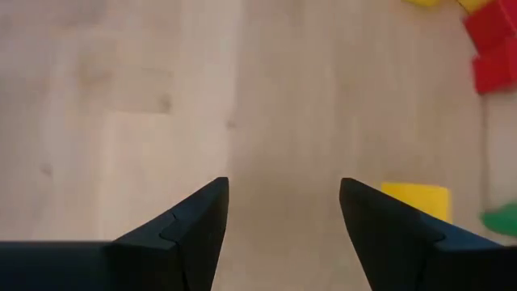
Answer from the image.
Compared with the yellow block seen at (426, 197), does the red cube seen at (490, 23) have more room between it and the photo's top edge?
No.
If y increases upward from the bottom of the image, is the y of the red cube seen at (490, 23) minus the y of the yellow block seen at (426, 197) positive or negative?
Positive.
